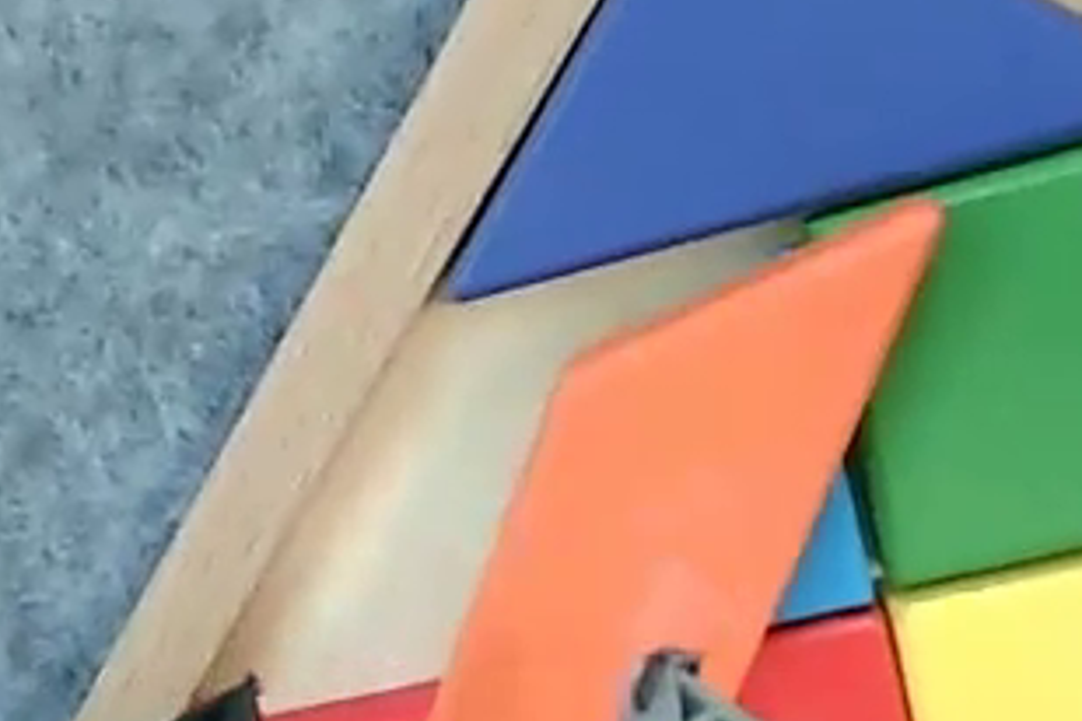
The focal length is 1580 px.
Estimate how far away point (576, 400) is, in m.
0.140
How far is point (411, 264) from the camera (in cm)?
14.9
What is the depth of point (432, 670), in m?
0.164
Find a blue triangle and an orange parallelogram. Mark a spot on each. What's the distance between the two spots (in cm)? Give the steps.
Blue triangle: at (810, 29), depth ≈ 13.7 cm
Orange parallelogram: at (667, 502), depth ≈ 14.2 cm
Difference across the image ≈ 4.2 cm
Depth difference = 14.2 − 13.7 = 0.5 cm
Total distance = √(difference across the image² + depth difference²) = √(4.2² + 0.5²) = 4.2 cm
